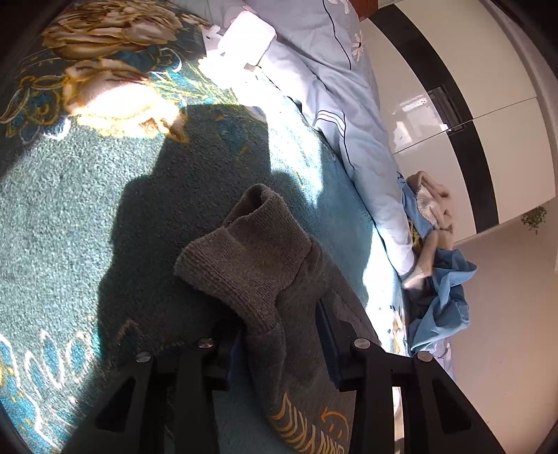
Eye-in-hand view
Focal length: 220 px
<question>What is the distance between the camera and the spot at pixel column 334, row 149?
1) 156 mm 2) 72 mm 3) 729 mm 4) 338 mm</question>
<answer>4</answer>
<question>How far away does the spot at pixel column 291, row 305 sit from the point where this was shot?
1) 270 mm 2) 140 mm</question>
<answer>2</answer>
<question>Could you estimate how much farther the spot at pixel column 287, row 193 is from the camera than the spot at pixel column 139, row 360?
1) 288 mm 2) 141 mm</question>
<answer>2</answer>
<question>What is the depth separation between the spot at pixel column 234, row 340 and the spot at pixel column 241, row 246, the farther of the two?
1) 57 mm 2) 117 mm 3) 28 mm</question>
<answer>3</answer>
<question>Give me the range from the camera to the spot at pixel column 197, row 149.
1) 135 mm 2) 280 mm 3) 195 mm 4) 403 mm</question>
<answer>1</answer>
